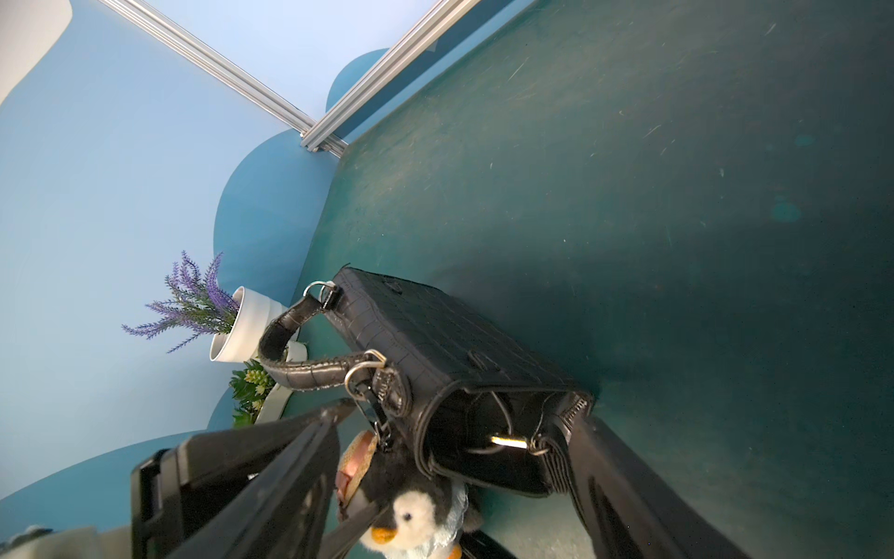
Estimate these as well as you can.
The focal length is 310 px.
my fingertips and the black textured bag seen at (414,373), less than 10cm apart? Return JSON.
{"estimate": true}
